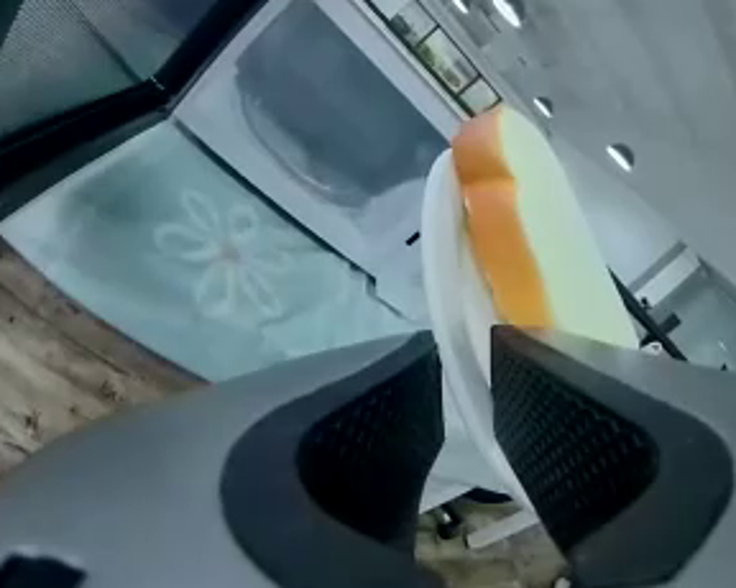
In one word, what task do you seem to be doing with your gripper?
Carrying
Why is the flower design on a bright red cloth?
The cloth with the flower design isn't red; it's a pale blue-green.
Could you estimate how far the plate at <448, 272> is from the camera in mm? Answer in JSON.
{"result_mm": 124}
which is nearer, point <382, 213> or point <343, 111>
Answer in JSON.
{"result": "point <343, 111>"}
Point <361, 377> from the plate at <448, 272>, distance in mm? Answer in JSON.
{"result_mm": 47}
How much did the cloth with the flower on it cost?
I can't tell what the cloth cost from this photo.
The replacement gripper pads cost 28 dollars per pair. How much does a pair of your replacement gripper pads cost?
28 dollars
